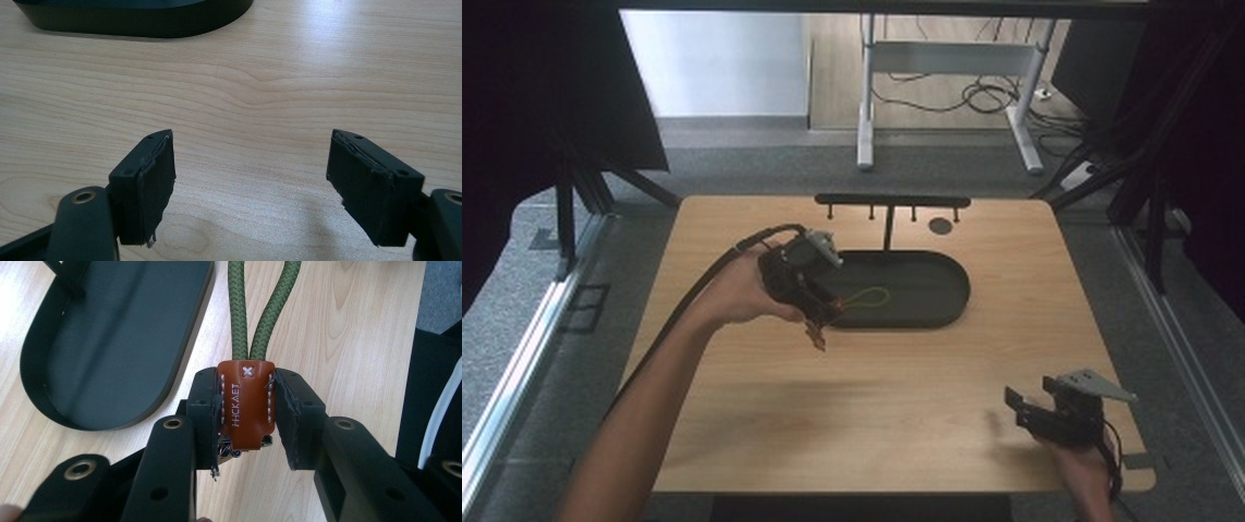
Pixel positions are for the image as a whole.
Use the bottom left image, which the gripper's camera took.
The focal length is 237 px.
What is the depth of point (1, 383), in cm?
26.1
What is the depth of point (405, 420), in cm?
34.6
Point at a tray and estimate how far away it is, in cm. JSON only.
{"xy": [109, 354], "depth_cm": 27.3}
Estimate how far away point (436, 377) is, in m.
0.368
